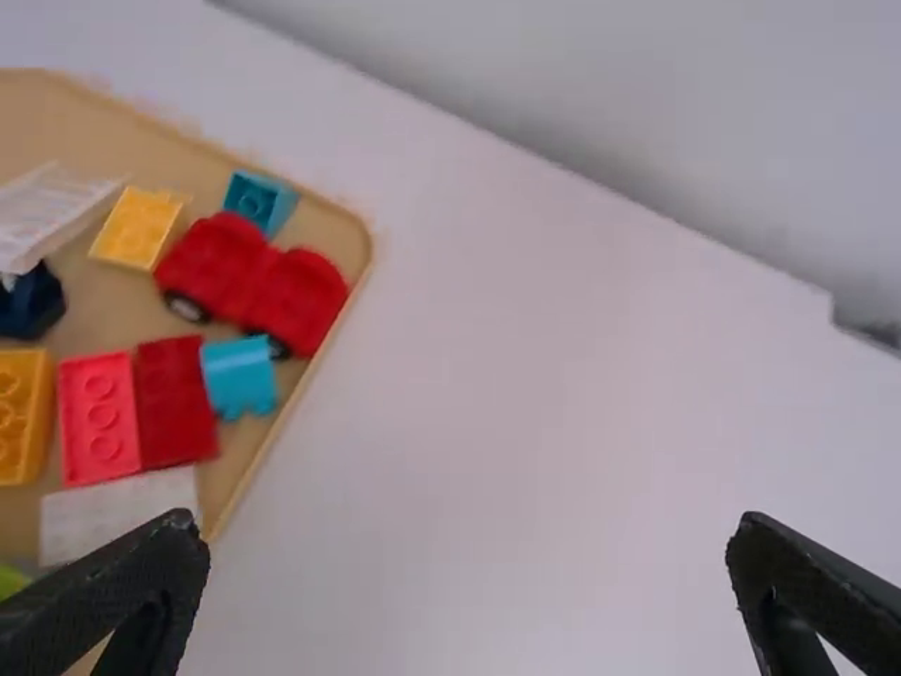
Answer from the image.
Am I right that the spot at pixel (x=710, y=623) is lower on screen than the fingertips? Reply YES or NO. YES
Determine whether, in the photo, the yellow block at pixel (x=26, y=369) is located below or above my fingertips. above
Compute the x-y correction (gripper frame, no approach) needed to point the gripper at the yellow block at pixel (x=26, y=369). 0.209 m left and 0.053 m down
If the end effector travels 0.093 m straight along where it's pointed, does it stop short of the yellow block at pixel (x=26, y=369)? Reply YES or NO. YES
